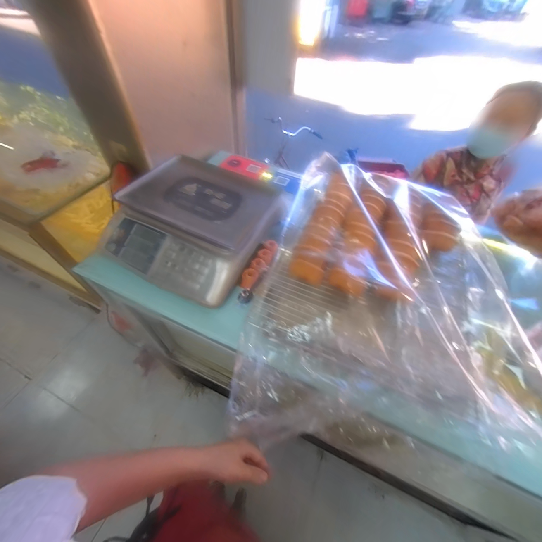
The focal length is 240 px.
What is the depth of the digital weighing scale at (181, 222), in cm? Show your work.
Opposite edges: (116, 193), (254, 252)
Physical span ≈ 35.9 cm
Span in the image = √((254 - 116)² + (252 - 193)²) = 150 px
Depth = focal length · physical span / span in the image = 240 · 35.9 / 150 = 57.4 cm
